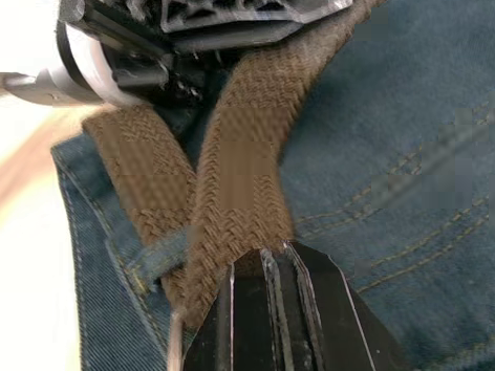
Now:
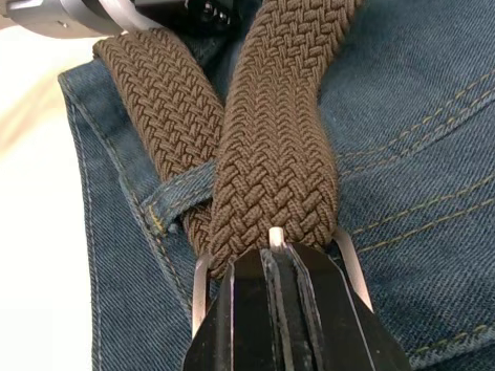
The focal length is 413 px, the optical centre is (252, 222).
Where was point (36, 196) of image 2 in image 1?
[25, 253]
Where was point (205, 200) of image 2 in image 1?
[181, 264]
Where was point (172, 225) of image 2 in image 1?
[153, 286]
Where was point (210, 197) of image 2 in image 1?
[185, 260]
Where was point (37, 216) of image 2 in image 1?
[26, 272]
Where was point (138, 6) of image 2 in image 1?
[121, 86]
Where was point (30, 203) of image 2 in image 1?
[20, 260]
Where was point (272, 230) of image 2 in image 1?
hidden
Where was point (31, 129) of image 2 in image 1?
[21, 187]
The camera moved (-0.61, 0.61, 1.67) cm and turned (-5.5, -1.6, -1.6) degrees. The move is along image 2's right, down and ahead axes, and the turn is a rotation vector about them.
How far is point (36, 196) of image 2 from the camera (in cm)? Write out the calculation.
Same point in image 1: (25, 253)
Lens distortion: small
Corrected for the turn = (25, 253) rotated by (5.5, 1.6, 1.6) degrees = (40, 207)
Parallax in y = 207 - 196 = 11 px
Pixels from centre = 207 - 222 = -15 px
Depth = (focal length * move down - pixels from centre * move ahead) / parallax = (413 * 0.61 - (-15) * 1.67) / 11 = (251.93 - (-25.05)) / 11 = 276.98 / 11 = 25.2 cm
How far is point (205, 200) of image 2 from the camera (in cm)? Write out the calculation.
Same point in image 1: (181, 264)
Lens distortion: small
Corrected for the turn = (181, 264) rotated by (5.5, 1.6, 1.6) degrees = (193, 222)
Parallax in y = 222 - 200 = 22 px
Pixels from centre = 222 - 222 = 0 px
Depth = (focal length * move down - pixels from centre * move ahead) / parallax = (413 * 0.61 - 0 * 1.67) / 22 = (251.93 - 0) / 22 = 251.93 / 22 = 11.5 cm
